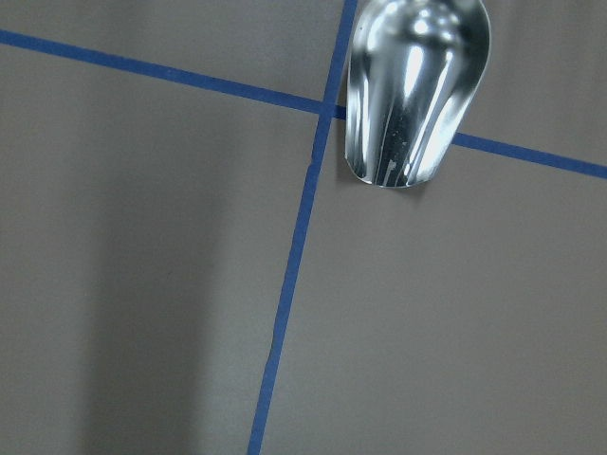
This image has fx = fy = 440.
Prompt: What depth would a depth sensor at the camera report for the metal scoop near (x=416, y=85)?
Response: 0.31 metres

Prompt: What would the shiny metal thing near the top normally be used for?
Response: It looks like a scoop, which is normally used for scooping up loose things such as ice, flour or grains.

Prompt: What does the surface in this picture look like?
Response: It is a plain grey surface crossed by two dark blue lines.

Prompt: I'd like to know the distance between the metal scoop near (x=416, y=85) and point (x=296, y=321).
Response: 0.20 metres

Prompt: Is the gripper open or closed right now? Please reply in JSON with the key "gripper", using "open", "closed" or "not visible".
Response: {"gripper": "not visible"}

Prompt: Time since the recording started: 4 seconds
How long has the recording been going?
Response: 4 seconds.

